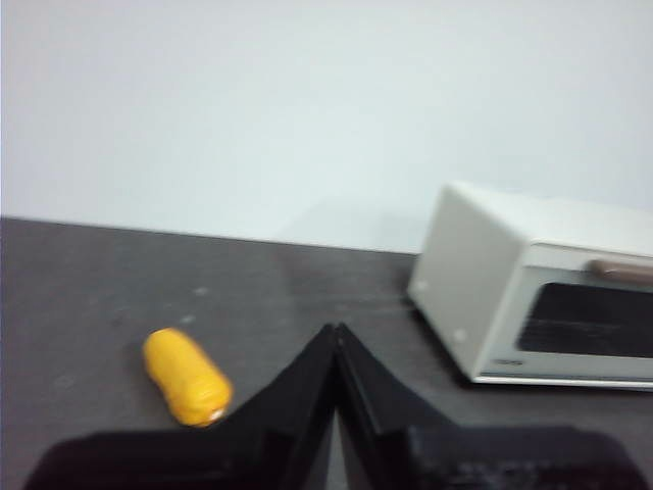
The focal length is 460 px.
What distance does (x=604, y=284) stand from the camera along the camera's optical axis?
1.645 feet

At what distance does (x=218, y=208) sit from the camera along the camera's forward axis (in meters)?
0.79

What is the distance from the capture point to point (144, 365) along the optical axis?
1.538ft

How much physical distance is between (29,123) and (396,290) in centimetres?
59.3

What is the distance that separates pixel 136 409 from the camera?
1.360 ft

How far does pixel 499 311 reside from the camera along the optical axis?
19.09 inches

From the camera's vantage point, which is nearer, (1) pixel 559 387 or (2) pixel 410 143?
(1) pixel 559 387

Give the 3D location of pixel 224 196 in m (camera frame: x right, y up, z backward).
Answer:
(-0.183, 0.083, -0.779)

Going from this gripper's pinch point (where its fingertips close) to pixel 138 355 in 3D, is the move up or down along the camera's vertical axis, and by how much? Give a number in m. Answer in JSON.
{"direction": "down", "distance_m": 0.084}

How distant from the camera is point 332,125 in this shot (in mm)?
777

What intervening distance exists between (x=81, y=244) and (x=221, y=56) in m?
0.34

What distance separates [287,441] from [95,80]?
2.375 ft

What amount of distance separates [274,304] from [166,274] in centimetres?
15.9

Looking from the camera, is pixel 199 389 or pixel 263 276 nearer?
pixel 199 389

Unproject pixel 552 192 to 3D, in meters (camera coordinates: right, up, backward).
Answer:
(0.452, 0.110, -0.964)

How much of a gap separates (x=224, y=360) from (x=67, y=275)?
9.99 inches

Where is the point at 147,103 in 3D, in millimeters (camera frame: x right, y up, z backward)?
(-275, 210, -687)

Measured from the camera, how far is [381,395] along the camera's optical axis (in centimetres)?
8.8

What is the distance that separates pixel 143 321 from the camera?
1.759 ft

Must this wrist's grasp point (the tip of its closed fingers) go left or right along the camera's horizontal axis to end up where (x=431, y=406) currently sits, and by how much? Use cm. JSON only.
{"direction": "right", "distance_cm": 1.7}

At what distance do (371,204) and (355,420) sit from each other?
30.95 inches

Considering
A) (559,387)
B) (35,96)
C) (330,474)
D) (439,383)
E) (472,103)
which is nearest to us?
(330,474)

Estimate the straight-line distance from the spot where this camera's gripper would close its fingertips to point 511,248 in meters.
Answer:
0.39

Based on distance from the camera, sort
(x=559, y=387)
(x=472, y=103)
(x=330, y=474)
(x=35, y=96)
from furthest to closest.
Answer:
(x=472, y=103) → (x=35, y=96) → (x=559, y=387) → (x=330, y=474)

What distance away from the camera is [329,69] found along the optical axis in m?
0.74

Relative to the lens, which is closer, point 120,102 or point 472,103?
point 120,102

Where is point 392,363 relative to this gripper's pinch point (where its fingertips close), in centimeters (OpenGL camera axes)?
(6.9, -11.3, -43.6)
